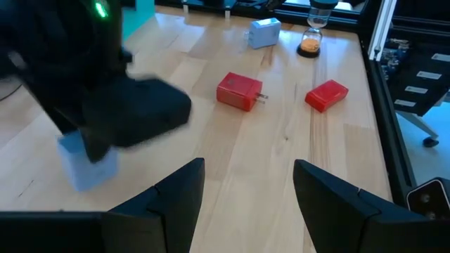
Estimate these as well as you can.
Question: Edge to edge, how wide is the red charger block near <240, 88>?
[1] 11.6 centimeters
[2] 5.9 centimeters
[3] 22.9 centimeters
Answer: [2] 5.9 centimeters

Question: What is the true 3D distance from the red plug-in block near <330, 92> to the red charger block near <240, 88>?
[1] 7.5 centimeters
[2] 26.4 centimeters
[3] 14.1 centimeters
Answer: [3] 14.1 centimeters

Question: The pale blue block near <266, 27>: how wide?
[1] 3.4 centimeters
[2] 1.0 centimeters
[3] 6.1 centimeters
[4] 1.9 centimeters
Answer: [3] 6.1 centimeters

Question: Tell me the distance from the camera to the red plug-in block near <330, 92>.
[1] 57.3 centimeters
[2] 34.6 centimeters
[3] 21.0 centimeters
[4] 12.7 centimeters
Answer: [2] 34.6 centimeters

